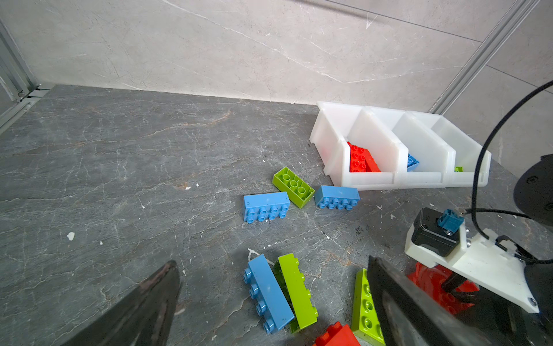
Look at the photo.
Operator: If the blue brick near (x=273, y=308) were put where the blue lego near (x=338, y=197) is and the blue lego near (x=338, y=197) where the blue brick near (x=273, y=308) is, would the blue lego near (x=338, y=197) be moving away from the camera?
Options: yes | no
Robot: no
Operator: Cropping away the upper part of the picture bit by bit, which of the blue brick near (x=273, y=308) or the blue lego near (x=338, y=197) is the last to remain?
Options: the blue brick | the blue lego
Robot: the blue brick
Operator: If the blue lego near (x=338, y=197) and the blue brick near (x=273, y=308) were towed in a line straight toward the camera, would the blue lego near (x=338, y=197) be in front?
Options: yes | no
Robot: no
